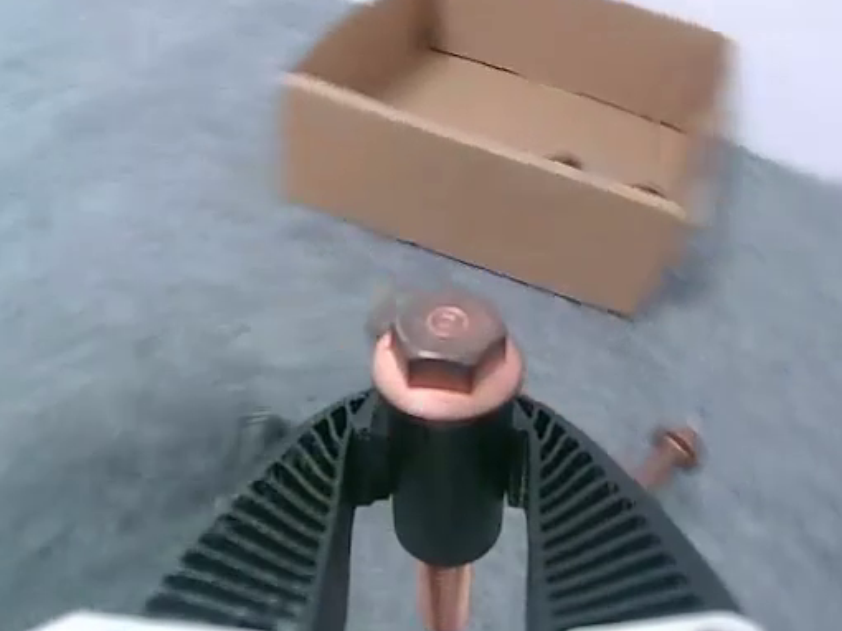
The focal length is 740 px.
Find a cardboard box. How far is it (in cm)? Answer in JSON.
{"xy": [430, 103], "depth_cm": 44.8}
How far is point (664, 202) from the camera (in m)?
0.31
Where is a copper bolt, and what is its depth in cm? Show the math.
Position in the image: (676, 446)
Edges: (667, 428), (667, 481)
Size in the image = 481 - 428 = 53 px
True size ~ 2.1 cm
Depth = focal length * true size / size in the image = 740 * 2.1 / 53 = 29.3 cm
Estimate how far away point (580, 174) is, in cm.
31.0
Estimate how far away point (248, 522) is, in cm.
9.0
